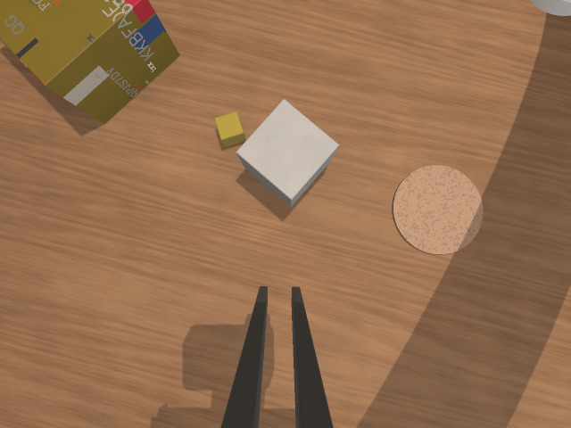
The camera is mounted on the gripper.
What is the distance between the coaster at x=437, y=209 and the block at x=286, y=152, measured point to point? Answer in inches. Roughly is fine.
7
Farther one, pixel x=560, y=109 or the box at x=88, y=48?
pixel x=560, y=109
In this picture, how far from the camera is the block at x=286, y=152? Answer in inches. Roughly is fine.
10
